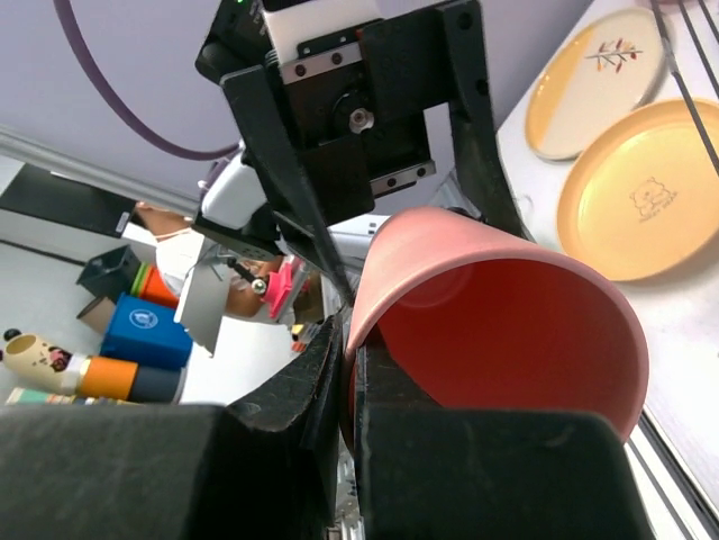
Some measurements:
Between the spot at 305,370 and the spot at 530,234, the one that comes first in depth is the spot at 305,370.
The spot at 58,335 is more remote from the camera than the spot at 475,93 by 2.257 m.
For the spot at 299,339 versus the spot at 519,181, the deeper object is the spot at 299,339.
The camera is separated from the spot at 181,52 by 0.646 m.
